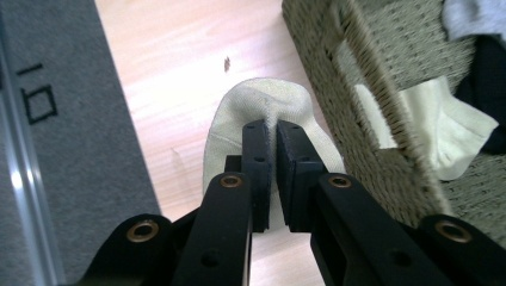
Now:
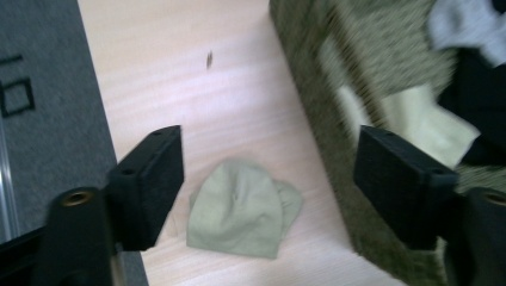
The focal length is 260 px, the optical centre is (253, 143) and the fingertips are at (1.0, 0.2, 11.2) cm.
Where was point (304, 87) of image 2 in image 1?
[321, 86]
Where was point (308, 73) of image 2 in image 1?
[324, 73]
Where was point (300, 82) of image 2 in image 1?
[316, 82]
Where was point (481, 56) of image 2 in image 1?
[501, 42]
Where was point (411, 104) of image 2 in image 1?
[427, 98]
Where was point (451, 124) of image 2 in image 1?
[469, 115]
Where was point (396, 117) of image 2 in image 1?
[413, 111]
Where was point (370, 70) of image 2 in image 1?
[385, 65]
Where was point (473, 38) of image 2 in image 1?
[491, 26]
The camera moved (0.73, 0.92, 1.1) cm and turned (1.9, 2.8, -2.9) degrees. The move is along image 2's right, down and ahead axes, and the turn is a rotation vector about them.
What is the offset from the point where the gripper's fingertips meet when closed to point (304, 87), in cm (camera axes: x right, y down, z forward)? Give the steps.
Match in image 1: (321, 86)
Lens distortion: small
With the camera's turn undone = (321, 86) rotated by (-1.9, -2.8, 2.9) degrees = (310, 99)
Parallax in y = 99 - 87 = 12 px
Pixels from centre = 99 - 143 = -44 px
Depth = (focal length × move down - pixels from centre × move ahead) / parallax = (260 × 0.92 - (-44) × 1.1) / 12 = (239.2 - (-48.4)) / 12 = 287.6 / 12 = 24.0 cm
Right of the camera = (x - centre x) × depth / focal length = (304 - 253) × 24.0 / 260 = 4.7 cm
Down from the camera = (y - centre y) × depth / focal length = (87 - 143) × 24.0 / 260 = -5.2 cm
From the fingertips = (right, down, depth) - fingertips = (4.7, -5.2, 24.0) - (1.0, 0.2, 11.2) = (3.7, -5.4, 12.8) cm
If I closed now, would that point be between the fingertips? no
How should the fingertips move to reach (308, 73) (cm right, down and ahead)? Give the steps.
Match in image 1: (324, 73)
Lens distortion: small, but the point shifts too little to triangulate reliably
Depth by eye ≈ 21.4 cm
Right of the camera = (x - centre x) × depth / focal length = (308 - 253) × 21.4 / 260 = 4.5 cm
Down from the camera = (y - centre y) × depth / focal length = (73 - 143) × 21.4 / 260 = -5.8 cm
From the fingertips = (right, down, depth) - fingertips = (4.5, -5.8, 21.4) - (1.0, 0.2, 11.2) = (3.5, -6.0, 10.2) cm
If I closed now, would that point be between the fingertips? no
